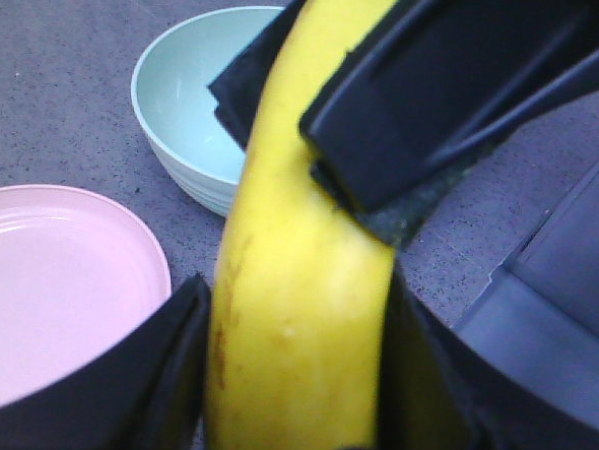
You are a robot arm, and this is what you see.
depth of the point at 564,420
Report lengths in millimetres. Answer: 73
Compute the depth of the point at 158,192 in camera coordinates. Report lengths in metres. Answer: 0.398
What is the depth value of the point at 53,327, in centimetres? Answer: 32.0
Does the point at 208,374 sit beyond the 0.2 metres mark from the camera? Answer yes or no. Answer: No.
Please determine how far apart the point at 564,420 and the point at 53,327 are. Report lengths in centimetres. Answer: 31.6
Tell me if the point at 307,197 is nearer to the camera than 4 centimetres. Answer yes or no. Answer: No.
